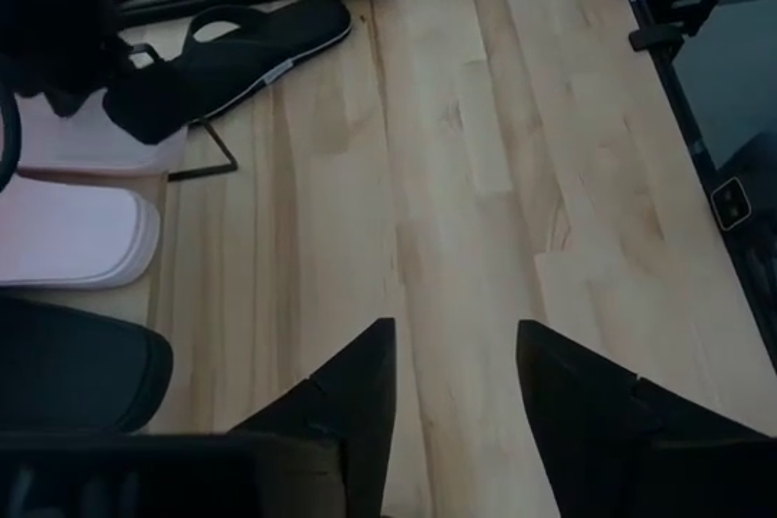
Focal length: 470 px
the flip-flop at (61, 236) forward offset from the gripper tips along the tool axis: 268 millimetres.
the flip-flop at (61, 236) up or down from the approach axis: Down.
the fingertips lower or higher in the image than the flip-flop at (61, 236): Lower.
